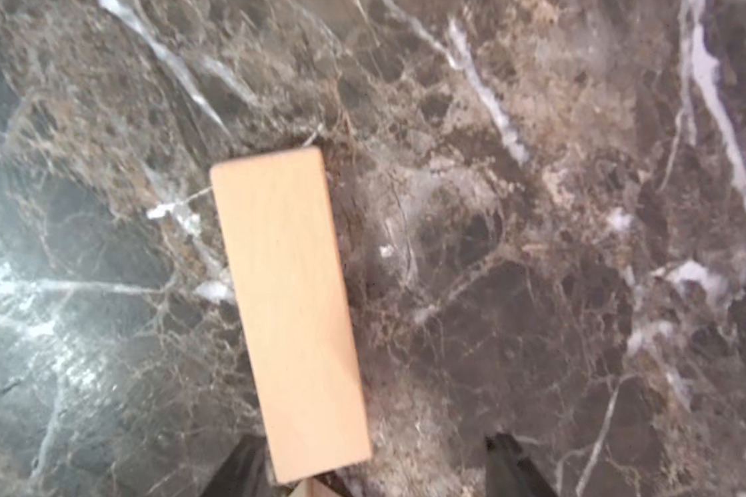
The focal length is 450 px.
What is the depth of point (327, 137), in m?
0.133
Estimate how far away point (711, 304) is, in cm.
16.6
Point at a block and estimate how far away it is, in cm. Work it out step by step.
Pixel: (269, 190)
Opposite edges: (264, 155), (324, 471)
Apparent span = √((324 - 264)² + (471 - 155)²) = 322 px
Actual span ≈ 8.8 cm
Depth = focal length × actual span / apparent span = 450 × 8.8 / 322 = 12.3 cm
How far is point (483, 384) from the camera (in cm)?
15.5
